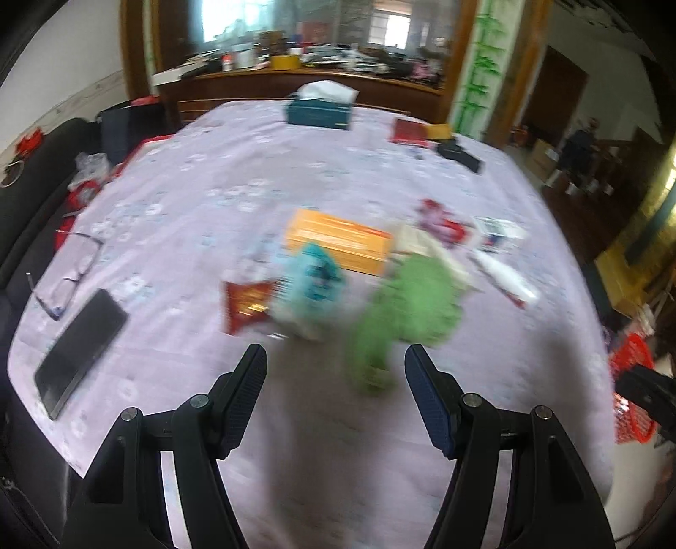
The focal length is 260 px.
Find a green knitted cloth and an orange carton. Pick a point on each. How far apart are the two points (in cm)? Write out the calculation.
Green knitted cloth: pixel (416, 307), depth ≈ 19.0 cm
Orange carton: pixel (360, 248), depth ≈ 25.7 cm
Difference across the image ≈ 6.4 cm
Depth difference = 25.7 - 19.0 = 6.7 cm
Distance = sqrt(difference across the image^2 + depth difference^2) = sqrt(6.4^2 + 6.7^2) = 9.3 cm
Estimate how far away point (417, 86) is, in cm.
65.6
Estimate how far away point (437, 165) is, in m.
0.447
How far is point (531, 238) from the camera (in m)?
0.349
